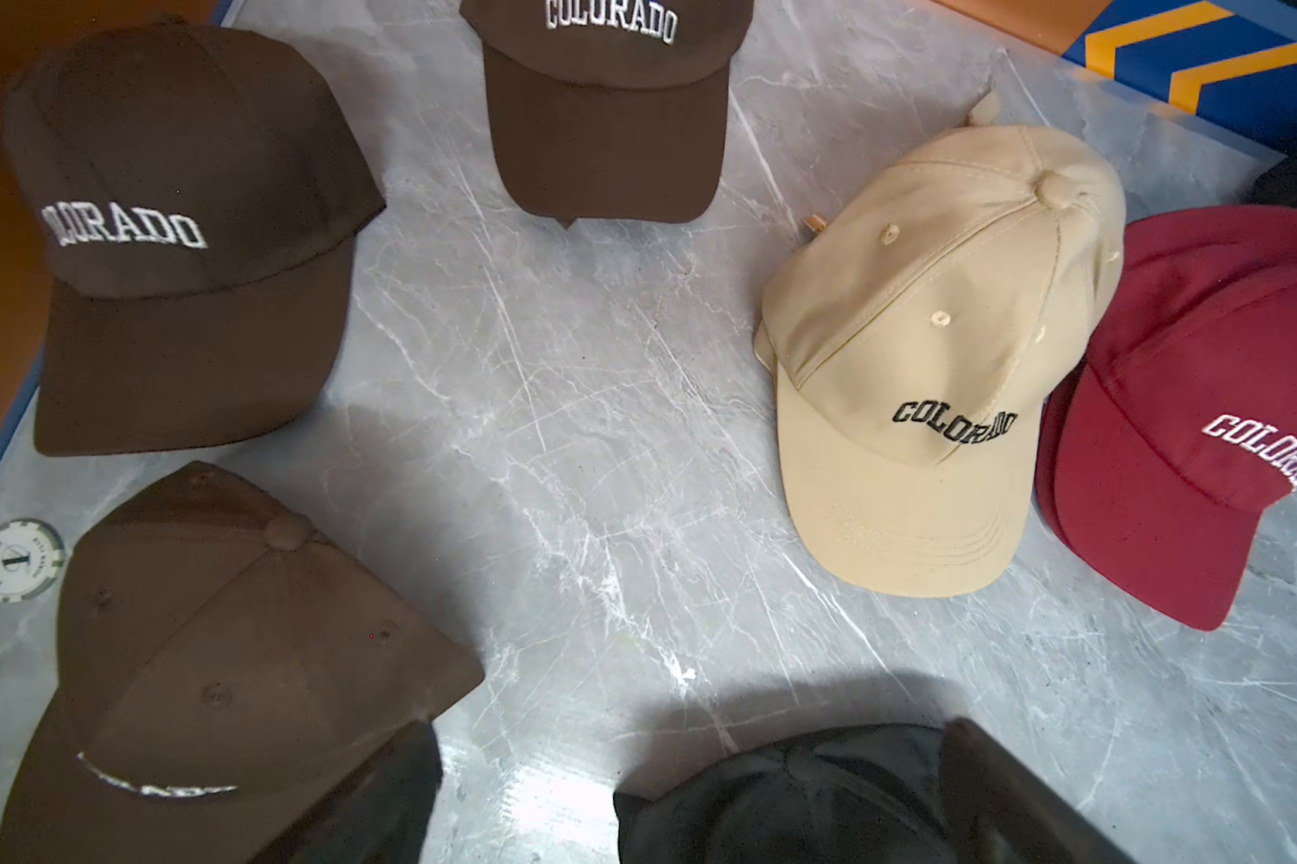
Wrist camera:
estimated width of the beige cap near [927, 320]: 16 cm.
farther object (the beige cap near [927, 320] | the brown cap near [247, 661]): The beige cap.
